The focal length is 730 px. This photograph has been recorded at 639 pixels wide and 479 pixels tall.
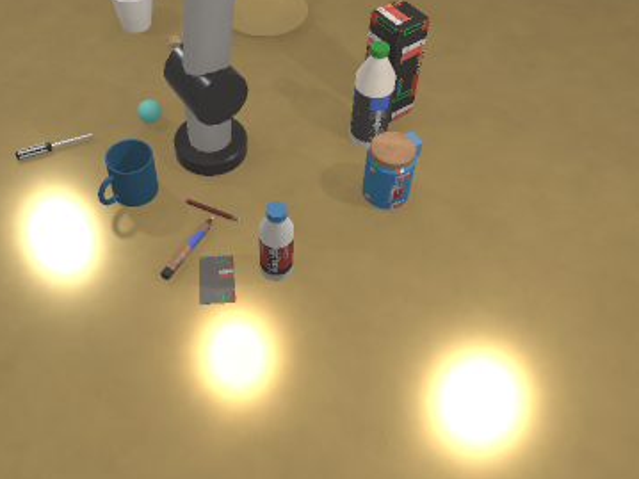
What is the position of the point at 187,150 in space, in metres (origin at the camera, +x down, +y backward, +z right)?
(-0.152, -1.232, -0.225)

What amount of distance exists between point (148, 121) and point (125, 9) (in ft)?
0.940

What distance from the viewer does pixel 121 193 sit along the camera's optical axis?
117.2 cm

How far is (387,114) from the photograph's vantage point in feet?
4.111

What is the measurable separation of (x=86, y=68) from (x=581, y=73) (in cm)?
96.9

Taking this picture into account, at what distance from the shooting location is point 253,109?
1.350 meters

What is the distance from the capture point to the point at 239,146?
48.91 inches

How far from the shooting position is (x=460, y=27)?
1.525 meters

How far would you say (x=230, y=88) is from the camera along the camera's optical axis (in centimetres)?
112.1

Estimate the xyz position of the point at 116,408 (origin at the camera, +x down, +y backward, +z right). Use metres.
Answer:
(0.227, -0.989, -0.274)

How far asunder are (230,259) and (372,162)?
26.9 cm

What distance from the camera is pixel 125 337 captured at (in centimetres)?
105.3

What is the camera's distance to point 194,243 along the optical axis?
114.3cm

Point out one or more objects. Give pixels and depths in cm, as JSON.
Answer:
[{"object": "cup", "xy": [134, 11], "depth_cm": 142.0}, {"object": "mug", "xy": [130, 184], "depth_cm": 115.2}, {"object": "bottle", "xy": [276, 243], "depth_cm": 104.8}, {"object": "plate", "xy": [267, 9], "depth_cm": 153.1}]

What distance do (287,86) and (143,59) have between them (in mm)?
300
